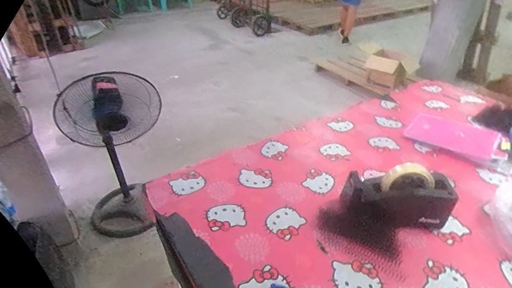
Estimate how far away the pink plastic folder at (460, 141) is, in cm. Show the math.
Edges: (406, 127), (506, 156)
Actual span ≈ 30.1 cm
Span in the image = √((506 - 406)² + (156 - 127)²) = 104 px
Focal length ≈ 310 px
Distance from the camera = focal length × actual span / span in the image = 310 × 30.1 / 104 = 89.7 cm
